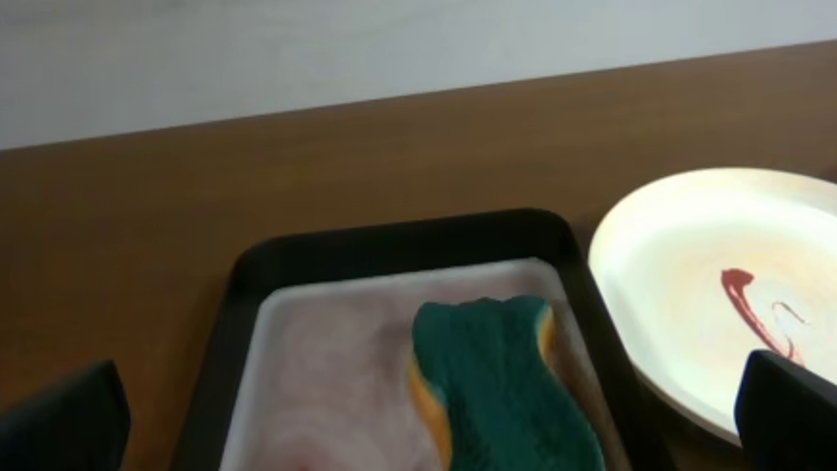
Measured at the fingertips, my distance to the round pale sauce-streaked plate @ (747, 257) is 30.4 centimeters.
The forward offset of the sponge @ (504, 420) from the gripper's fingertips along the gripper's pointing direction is 10.8 centimeters.
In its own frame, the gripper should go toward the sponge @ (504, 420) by 2.8 centimeters to the right and 12.7 centimeters down.
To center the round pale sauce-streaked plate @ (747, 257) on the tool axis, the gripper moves 17.3 centimeters to the right and 12.3 centimeters down.
